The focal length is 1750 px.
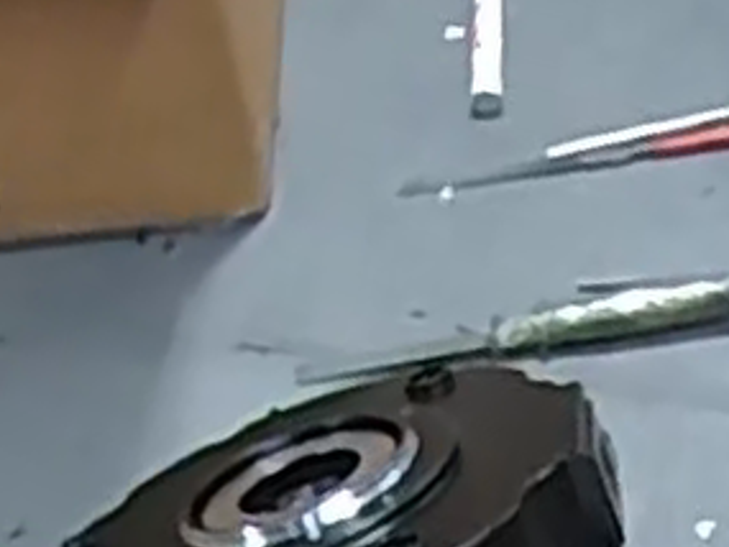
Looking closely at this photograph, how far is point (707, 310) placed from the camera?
0.69m

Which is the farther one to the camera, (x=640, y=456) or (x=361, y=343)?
(x=361, y=343)

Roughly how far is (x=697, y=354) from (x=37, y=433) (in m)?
0.26

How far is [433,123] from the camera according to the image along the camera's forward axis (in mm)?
810

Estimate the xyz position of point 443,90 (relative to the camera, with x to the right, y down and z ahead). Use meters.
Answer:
(0.037, -0.086, 0.825)

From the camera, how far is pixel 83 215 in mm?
774

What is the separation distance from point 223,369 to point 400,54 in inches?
8.43

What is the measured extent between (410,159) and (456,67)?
2.58 inches

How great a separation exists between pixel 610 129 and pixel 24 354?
27.3cm

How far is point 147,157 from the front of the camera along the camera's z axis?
750 millimetres

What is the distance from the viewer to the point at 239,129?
2.452 feet

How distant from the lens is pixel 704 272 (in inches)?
27.77

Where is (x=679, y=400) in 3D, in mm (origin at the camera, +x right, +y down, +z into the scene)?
(120, 49, 665)

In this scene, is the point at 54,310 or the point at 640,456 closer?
the point at 640,456

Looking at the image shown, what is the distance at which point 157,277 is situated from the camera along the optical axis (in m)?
0.76

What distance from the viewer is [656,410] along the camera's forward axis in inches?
26.00

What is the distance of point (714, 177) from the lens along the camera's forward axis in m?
0.76

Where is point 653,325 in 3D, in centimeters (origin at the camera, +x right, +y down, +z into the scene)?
(11.4, 2.1, 68.6)

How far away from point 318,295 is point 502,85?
14.7 centimetres

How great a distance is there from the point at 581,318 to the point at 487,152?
130mm
